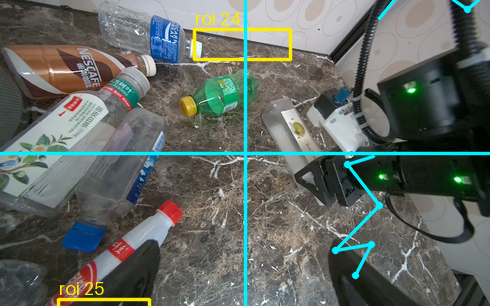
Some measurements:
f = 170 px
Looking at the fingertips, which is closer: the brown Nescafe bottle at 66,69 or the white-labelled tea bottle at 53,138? The white-labelled tea bottle.
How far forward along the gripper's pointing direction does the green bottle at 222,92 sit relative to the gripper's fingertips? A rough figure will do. 24cm.
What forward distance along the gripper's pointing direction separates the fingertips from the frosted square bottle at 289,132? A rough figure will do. 25cm.
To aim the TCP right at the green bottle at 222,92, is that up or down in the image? Up.
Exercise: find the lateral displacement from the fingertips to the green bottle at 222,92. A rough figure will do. Left 3cm.
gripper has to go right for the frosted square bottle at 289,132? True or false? True.
